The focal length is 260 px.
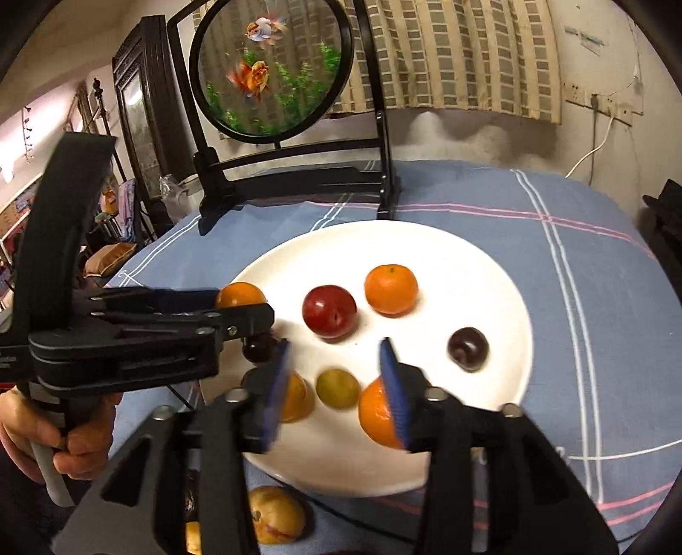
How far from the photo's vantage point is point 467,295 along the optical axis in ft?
0.661

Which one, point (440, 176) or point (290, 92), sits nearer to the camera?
point (290, 92)

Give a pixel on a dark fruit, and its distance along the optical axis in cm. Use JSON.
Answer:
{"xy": [468, 348], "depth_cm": 15.2}

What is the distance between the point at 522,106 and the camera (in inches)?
20.16

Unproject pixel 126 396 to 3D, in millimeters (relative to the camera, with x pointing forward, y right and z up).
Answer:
(185, -219, -122)

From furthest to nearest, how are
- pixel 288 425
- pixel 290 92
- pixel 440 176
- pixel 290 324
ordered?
pixel 440 176, pixel 290 92, pixel 290 324, pixel 288 425

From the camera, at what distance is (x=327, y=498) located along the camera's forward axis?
0.376ft

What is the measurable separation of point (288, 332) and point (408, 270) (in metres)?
0.112

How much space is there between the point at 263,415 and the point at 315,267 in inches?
8.05

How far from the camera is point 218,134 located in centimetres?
114.5

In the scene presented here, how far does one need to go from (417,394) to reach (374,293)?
0.125 metres

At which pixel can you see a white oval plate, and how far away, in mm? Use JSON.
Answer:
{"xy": [503, 282], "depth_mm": 183}

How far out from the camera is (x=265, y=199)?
47.6 cm

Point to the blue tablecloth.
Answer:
(597, 239)

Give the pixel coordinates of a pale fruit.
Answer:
[275, 515]

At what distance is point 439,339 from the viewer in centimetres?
18.6

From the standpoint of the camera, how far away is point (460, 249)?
22.5 centimetres

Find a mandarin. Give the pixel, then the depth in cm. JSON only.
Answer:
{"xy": [391, 289], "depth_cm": 19.7}

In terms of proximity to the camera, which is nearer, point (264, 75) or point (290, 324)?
point (290, 324)

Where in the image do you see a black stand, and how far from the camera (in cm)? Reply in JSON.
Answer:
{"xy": [273, 68], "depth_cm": 28.2}

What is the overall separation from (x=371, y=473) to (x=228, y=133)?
0.486 metres

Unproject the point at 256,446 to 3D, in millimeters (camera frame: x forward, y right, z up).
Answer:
(63, -24, -49)

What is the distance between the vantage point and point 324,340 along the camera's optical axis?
206mm
